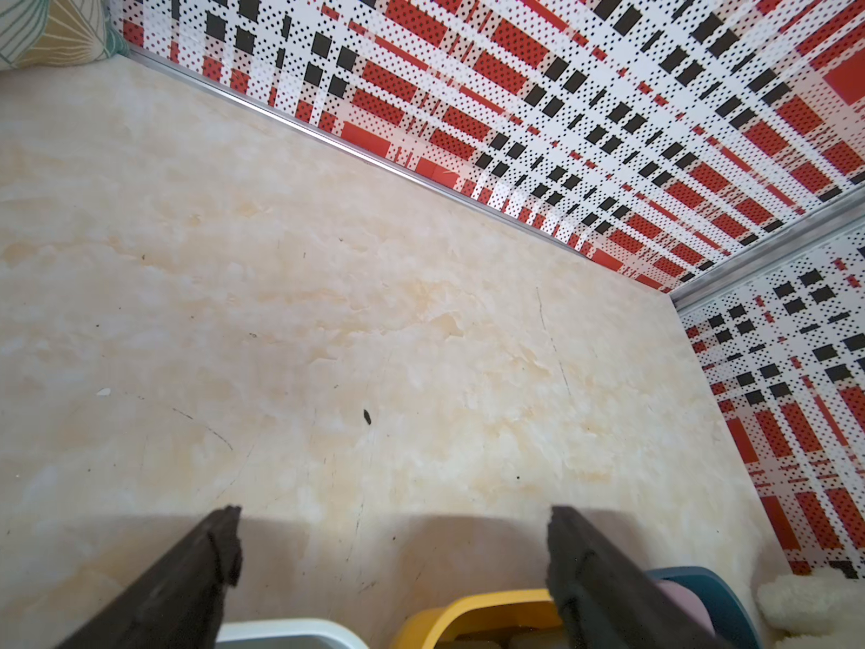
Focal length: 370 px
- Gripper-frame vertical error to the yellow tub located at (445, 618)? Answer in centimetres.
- You'd move 13.9 centimetres down.
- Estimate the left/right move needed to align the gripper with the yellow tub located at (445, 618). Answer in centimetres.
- About 3.0 centimetres to the right, I think.
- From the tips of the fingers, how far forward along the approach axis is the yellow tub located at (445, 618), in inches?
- Roughly 1.9 inches ahead of the tips.
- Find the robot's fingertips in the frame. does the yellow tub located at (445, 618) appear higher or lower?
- In the frame, the yellow tub located at (445, 618) appears lower than the robot's fingertips.
